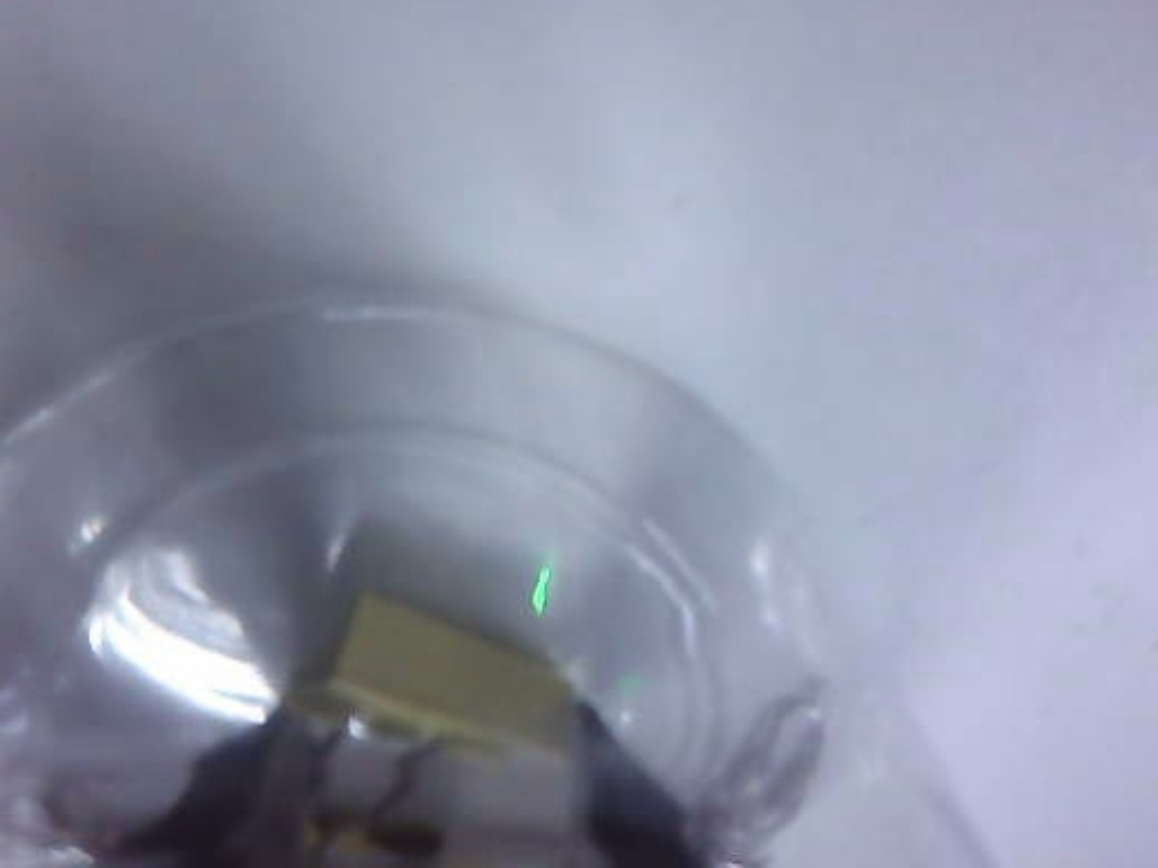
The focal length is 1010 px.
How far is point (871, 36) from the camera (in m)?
0.08
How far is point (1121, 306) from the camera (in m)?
0.09
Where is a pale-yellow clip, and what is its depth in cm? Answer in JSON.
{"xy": [454, 674], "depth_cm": 10.0}
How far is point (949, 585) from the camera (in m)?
0.10
